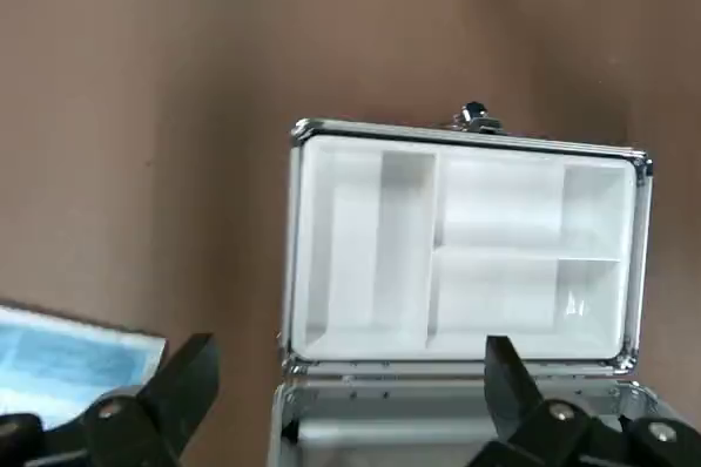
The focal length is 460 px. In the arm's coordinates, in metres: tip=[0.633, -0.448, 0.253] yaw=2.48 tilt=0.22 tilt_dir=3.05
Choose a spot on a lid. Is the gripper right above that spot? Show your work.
Lid: at (437, 241)
Going straight down, the gripper lands at: (327, 265)
Error right in the image ≈ 0.081 m
Error up in the image ≈ 0.015 m
Image right, in the arm's axes = (cos(yaw), sin(yaw)) = (cos(2.48), sin(2.48)) = (-0.789, 0.614)
Image up, in the arm's axes = (-sin(yaw), cos(yaw)) = (-0.614, -0.789)
Move = error right × image right + error up × image up = 0.081 × (-0.789, 0.614) + 0.015 × (-0.614, -0.789) = (-0.073, 0.038) m
Goal = tip + move = (0.633, -0.448) + (-0.073, 0.038) = (0.560, -0.410) m
Length of the move = √((-0.073)² + 0.038²) = 0.082 m
Lined up (within 0.02 m)? 0.082 ≥ 0.02, so no
